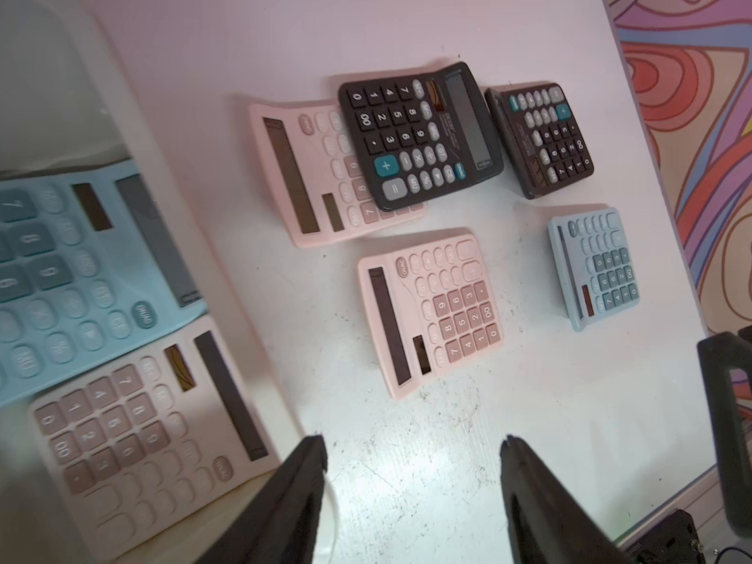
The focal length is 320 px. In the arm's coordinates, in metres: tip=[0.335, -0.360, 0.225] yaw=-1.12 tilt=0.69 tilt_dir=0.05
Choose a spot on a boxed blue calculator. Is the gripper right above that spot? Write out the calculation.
Boxed blue calculator: at (54, 283)
Where the gripper would land: (341, 372)
Error right in the picture ≈ -0.180 m
Error up in the picture ≈ 0.064 m
Picture right, in the arm's axes = (cos(yaw), sin(yaw)) = (cos(-1.12), sin(-1.12)) = (0.436, -0.900)
Picture up, in the arm's axes = (-sin(yaw), cos(yaw)) = (0.900, 0.436)
Move = error right × picture right + error up × picture up = -0.180 × (0.436, -0.900) + 0.064 × (0.900, 0.436) = (-0.021, 0.190) m
Goal = tip + move = (0.335, -0.360) + (-0.021, 0.190) = (0.314, -0.170) m
Length of the move = √((-0.021)² + 0.190²) = 0.191 m
Lined up (within 0.02 m)? 0.191 ≥ 0.02, so no
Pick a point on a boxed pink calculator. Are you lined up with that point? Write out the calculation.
Boxed pink calculator: at (143, 429)
Where the gripper would land: (341, 372)
Error right in the picture ≈ -0.141 m
Error up in the picture ≈ -0.030 m
Picture right, in the arm's axes = (cos(yaw), sin(yaw)) = (cos(-1.12), sin(-1.12)) = (0.436, -0.900)
Picture up, in the arm's axes = (-sin(yaw), cos(yaw)) = (0.900, 0.436)
Move = error right × picture right + error up × picture up = -0.141 × (0.436, -0.900) + (-0.030) × (0.900, 0.436) = (-0.088, 0.114) m
Goal = tip + move = (0.335, -0.360) + (-0.088, 0.114) = (0.247, -0.246) m
Length of the move = √((-0.088)² + 0.114²) = 0.144 m
Lined up (within 0.02 m)? 0.144 ≥ 0.02, so no
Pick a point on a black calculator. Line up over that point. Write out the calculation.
Black calculator: at (420, 134)
Where the gripper would land: (341, 372)
Error right in the picture ≈ 0.069 m
Error up in the picture ≈ 0.216 m
Picture right, in the arm's axes = (cos(yaw), sin(yaw)) = (cos(-1.12), sin(-1.12)) = (0.436, -0.900)
Picture up, in the arm's axes = (-sin(yaw), cos(yaw)) = (0.900, 0.436)
Move = error right × picture right + error up × picture up = 0.069 × (0.436, -0.900) + 0.216 × (0.900, 0.436) = (0.224, 0.032) m
Goal = tip + move = (0.335, -0.360) + (0.224, 0.032) = (0.559, -0.328) m
Length of the move = √(0.224² + 0.032²) = 0.226 m
Lined up to begin with (within 0.02 m)? 0.226 ≥ 0.02, so no
